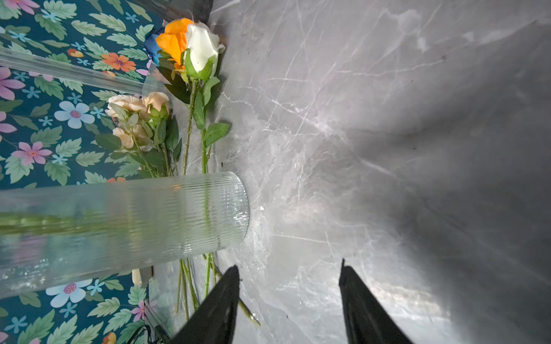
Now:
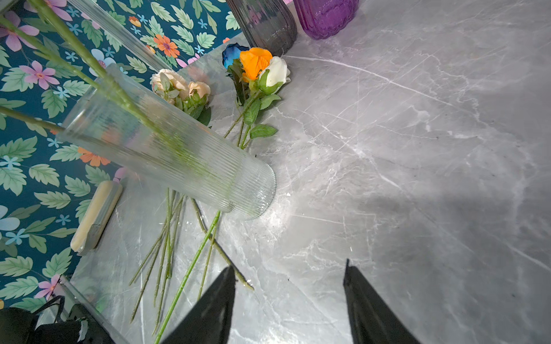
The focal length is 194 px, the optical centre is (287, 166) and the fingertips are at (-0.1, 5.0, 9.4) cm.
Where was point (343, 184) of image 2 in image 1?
[315, 184]
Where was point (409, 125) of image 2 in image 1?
[387, 53]
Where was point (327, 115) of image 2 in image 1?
[273, 81]
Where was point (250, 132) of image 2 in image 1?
[204, 139]
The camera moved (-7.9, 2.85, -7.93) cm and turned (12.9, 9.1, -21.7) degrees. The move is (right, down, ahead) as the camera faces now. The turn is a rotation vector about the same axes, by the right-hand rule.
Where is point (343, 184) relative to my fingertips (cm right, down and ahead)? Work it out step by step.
Same point in image 1: (315, 184)
Lens distortion: small
With the camera's turn undone = (315, 184) rotated by (-12.9, -9.1, 21.7) degrees = (268, 232)
Parallax in x = 268 - 343 = -75 px
Pixels from centre = 268 - 287 = -19 px
Depth = (focal length * move right - pixels from centre * move ahead) / parallax = (194 * (-7.9) - (-19) * (-7.93)) / (-75) = (-1532.6 - 150.67) / (-75) = -1683.27 / (-75) = 22.4 cm
Right of the camera = (x - centre x) * depth / focal length = (343 - 287) * 22.4 / 194 = 6.5 cm
Down from the camera = (y - centre y) * depth / focal length = (184 - 166) * 22.4 / 194 = 2.1 cm
From the fingertips = (right, down, depth) - fingertips = (6.5, 2.1, 22.4) - (-0.1, 5.0, 9.4) = (6.6, -2.9, 13.0) cm
Between the fingers? no
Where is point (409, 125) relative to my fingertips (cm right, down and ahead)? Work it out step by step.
Same point in image 1: (387, 53)
Lens distortion: small
With the camera's turn undone = (387, 53) rotated by (-12.9, -9.1, 21.7) degrees = (367, 142)
Parallax in x = 367 - 409 = -42 px
Pixels from centre = 367 - 287 = 80 px
Depth = (focal length * move right - pixels from centre * move ahead) / parallax = (194 * (-7.9) - 80 * (-7.93)) / (-42) = (-1532.6 - (-634.4)) / (-42) = -898.2 / (-42) = 21.4 cm
Right of the camera ≈ 13.4 cm
Down from the camera ≈ -4.2 cm
From the fingertips = (right, down, depth) - fingertips = (13.4, -4.2, 21.4) - (-0.1, 5.0, 9.4) = (13.5, -9.2, 12.0) cm
Between the fingers? no
